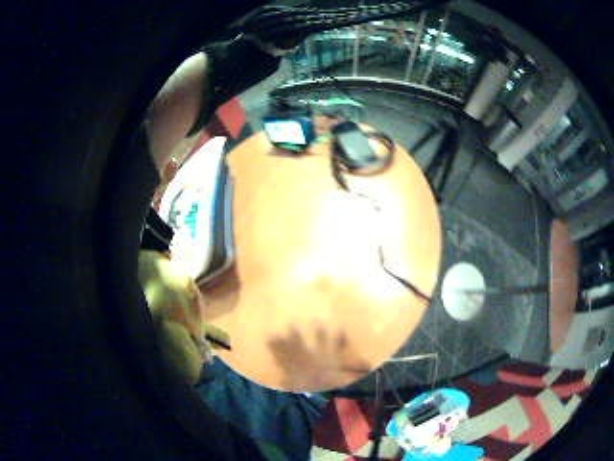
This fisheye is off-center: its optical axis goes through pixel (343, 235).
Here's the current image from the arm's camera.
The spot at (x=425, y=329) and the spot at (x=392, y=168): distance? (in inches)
45.7 in

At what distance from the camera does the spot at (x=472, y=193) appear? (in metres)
1.062 m

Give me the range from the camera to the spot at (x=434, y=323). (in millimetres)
881 mm

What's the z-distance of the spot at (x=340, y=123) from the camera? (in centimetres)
32.4 cm

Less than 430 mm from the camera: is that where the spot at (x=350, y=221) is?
Yes

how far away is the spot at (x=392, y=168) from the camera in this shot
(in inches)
12.5 in

